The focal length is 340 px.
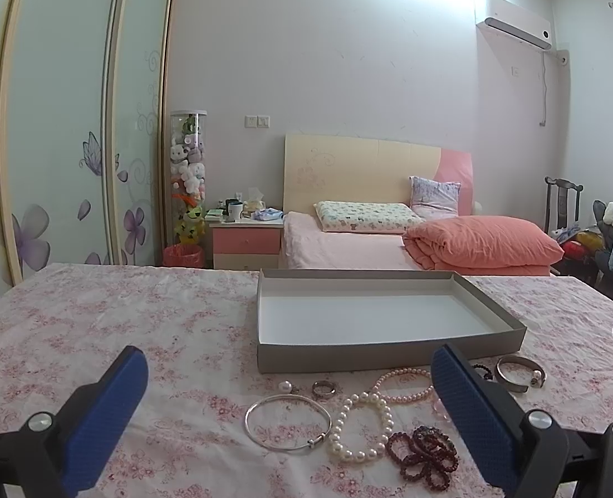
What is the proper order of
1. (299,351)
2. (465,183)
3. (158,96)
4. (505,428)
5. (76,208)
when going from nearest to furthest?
(505,428)
(299,351)
(76,208)
(158,96)
(465,183)

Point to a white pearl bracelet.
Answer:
[362, 429]

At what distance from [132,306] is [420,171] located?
2.385 meters

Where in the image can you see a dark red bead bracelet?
(423, 454)

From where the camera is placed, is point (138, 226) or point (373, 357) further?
point (138, 226)

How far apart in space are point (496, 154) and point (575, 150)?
90.1cm

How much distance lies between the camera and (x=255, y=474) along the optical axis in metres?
0.203

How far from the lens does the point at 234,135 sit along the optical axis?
7.537 ft

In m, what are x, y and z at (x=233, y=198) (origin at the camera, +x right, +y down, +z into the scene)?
(-0.528, -0.369, 2.414)

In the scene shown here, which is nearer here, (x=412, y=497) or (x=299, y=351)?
(x=412, y=497)

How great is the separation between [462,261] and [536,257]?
417 millimetres

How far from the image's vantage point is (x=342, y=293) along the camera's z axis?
1.700 feet

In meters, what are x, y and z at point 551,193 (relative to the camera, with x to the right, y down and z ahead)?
(2.032, -0.467, 2.275)

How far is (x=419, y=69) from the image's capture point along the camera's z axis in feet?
7.531

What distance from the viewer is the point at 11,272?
0.719 meters

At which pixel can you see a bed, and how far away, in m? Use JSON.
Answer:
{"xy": [404, 237], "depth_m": 1.839}

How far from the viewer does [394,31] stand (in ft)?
7.184

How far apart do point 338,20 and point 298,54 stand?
42.1cm

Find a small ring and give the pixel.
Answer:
(324, 388)

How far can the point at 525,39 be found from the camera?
218.5cm

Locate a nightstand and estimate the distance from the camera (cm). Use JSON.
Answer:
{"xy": [245, 239], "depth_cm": 214.7}

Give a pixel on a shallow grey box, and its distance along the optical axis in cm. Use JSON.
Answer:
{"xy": [382, 356], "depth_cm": 33.1}

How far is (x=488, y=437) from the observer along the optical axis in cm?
6.8
